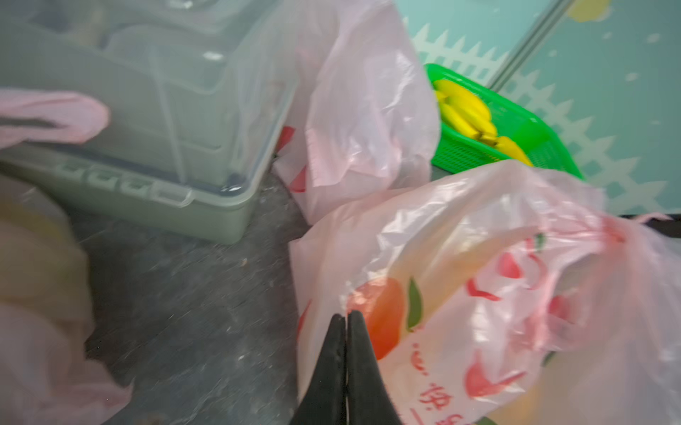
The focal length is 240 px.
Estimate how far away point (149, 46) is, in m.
0.115
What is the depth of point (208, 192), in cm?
17.9
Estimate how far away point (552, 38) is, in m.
0.616
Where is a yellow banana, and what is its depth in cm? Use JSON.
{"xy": [445, 86], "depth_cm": 55.6}
